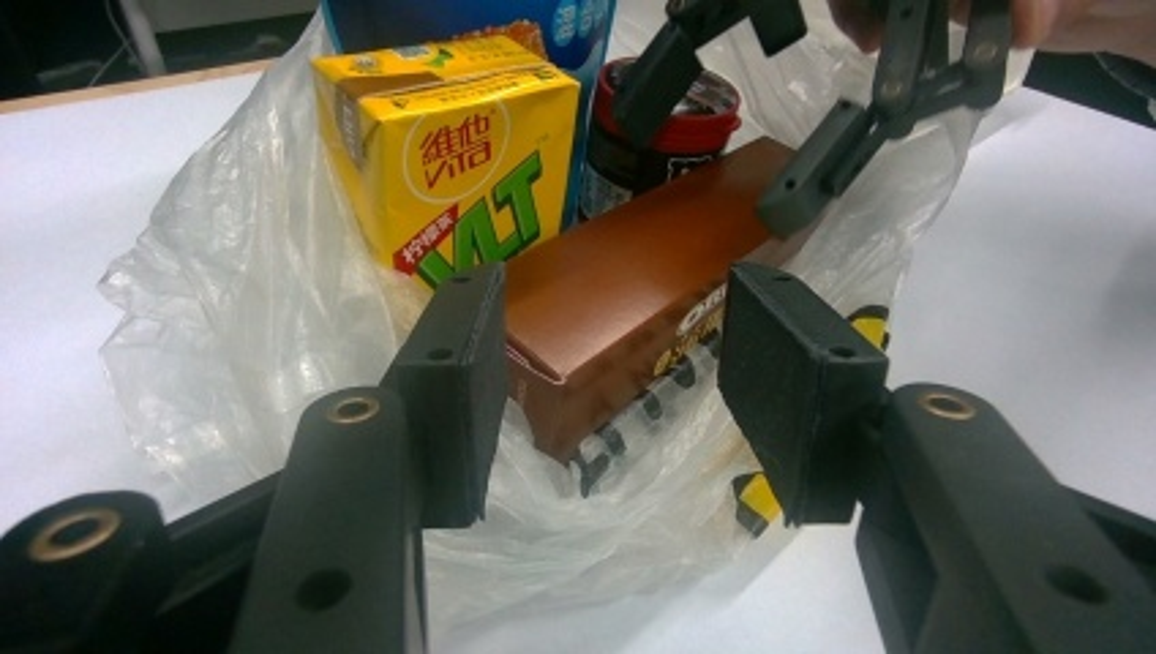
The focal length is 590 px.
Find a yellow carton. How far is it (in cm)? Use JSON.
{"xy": [443, 115], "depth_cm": 15.1}
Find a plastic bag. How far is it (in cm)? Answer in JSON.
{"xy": [265, 320], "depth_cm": 13.2}
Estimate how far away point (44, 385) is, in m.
0.200
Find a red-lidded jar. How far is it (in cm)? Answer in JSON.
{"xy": [628, 170], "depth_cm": 26.0}
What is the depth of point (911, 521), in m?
0.068
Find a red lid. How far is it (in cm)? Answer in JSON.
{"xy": [704, 118], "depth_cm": 24.5}
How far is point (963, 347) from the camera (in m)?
0.277
